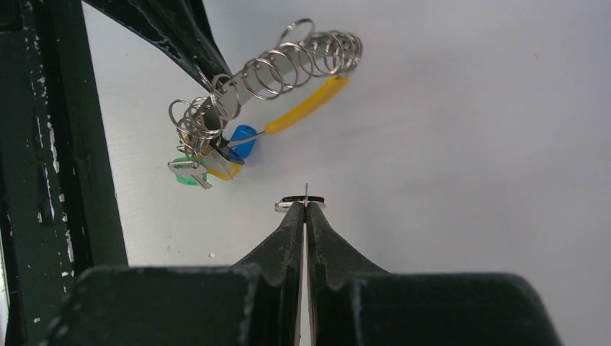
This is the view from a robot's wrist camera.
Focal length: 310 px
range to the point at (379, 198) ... 0.327 metres
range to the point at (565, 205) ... 0.371 metres
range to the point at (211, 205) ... 0.293 metres
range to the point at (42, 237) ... 0.261 metres
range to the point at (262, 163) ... 0.310 metres
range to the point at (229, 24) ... 0.330 metres
